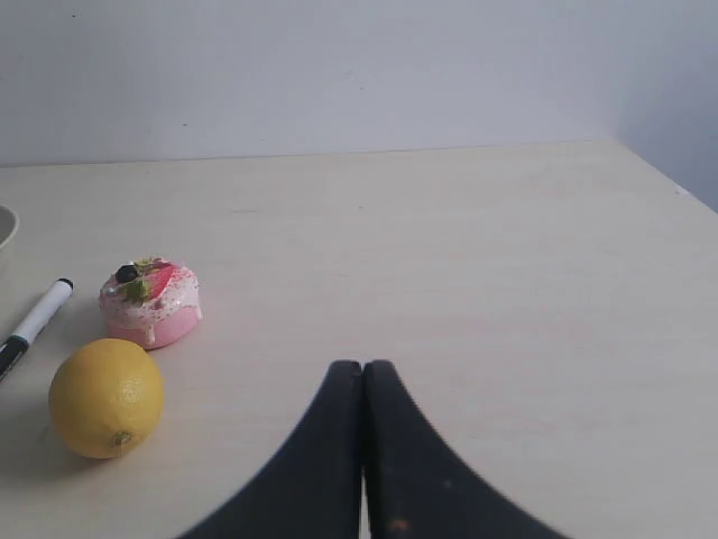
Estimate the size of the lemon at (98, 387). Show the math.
Real size: about 5.8 cm
Edges: (73, 355), (140, 442)
Size in the image = sqrt((140 - 73)^2 + (442 - 355)^2) = 110 px
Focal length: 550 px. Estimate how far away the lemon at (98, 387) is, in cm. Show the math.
Depth = focal length * real size / size in the image = 550 * 5.8 / 110 = 29.0 cm
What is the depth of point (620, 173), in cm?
61.5
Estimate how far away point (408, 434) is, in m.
0.08
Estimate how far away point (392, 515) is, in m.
0.06
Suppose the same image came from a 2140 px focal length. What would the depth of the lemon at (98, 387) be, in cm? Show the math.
Depth = focal length * real size / size in the image = 2140 * 5.8 / 110 = 112.8 cm
